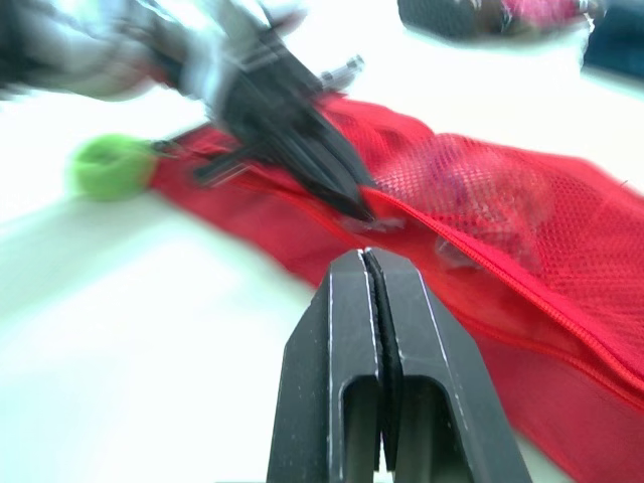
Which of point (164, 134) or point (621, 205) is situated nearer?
point (621, 205)

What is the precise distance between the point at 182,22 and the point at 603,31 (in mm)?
427

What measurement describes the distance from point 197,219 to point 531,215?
0.198m

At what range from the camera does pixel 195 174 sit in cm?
22.9

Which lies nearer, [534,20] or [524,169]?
[524,169]

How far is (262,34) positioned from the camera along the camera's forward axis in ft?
0.633

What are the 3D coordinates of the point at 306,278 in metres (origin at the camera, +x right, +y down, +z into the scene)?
(-0.009, 0.019, 0.207)

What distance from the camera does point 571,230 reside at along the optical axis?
0.672 feet

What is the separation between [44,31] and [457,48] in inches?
18.01

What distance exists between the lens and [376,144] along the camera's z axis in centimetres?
27.2

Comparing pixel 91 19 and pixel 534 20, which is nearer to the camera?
pixel 91 19

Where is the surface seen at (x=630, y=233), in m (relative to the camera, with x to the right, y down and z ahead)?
(0.160, -0.004, 0.199)

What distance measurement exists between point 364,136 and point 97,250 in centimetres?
19.3

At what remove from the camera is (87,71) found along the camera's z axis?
0.228 meters

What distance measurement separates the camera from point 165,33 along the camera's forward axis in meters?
0.229

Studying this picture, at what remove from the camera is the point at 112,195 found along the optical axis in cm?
27.8

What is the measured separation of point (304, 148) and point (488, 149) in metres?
0.117

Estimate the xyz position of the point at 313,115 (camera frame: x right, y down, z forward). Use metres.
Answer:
(-0.005, -0.071, 0.219)

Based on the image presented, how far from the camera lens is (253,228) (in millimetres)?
237

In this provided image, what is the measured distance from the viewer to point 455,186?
0.217 metres

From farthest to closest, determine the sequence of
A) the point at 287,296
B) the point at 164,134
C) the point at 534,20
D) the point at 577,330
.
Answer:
the point at 534,20 → the point at 164,134 → the point at 287,296 → the point at 577,330

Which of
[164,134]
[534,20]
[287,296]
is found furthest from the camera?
[534,20]
